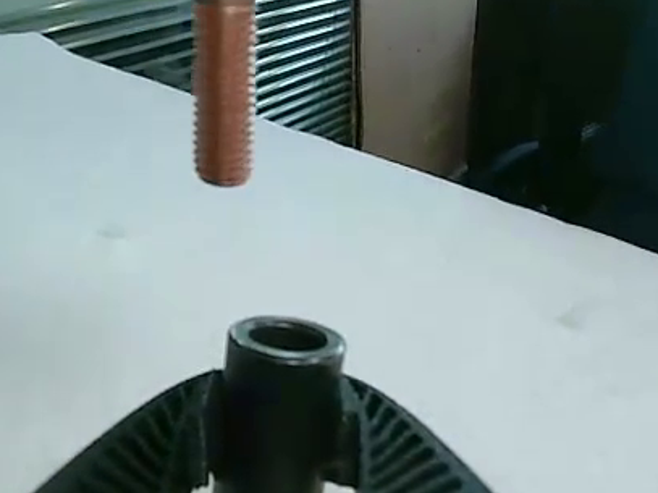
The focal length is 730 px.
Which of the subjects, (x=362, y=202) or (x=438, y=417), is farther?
(x=362, y=202)

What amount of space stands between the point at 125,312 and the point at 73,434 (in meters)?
0.09

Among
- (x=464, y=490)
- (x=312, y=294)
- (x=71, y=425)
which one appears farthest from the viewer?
(x=312, y=294)

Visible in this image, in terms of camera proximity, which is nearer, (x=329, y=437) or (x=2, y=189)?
(x=329, y=437)

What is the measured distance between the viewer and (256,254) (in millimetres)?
442

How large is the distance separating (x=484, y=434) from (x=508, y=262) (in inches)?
6.26

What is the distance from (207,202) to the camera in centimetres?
49.4

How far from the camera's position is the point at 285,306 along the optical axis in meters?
0.40

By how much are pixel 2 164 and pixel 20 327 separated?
201 millimetres

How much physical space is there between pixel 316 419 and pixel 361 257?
334mm

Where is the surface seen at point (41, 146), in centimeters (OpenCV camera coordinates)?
(-21.5, -7.5, 54.2)

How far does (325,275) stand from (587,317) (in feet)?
0.49

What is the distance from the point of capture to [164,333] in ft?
1.20

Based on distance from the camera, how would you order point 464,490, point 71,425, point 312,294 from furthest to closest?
point 312,294, point 71,425, point 464,490

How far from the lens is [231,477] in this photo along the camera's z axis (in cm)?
12.4

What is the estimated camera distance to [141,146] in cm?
56.3

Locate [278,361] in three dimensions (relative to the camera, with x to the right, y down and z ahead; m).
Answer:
(-0.008, 0.018, 0.116)

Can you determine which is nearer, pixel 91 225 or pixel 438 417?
pixel 438 417

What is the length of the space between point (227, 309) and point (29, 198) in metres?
0.17

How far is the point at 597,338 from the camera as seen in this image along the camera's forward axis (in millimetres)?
402

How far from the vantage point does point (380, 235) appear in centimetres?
48.0

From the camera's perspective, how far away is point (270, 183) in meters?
0.53

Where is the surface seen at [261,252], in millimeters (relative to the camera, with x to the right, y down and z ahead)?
(-42, 4, 445)
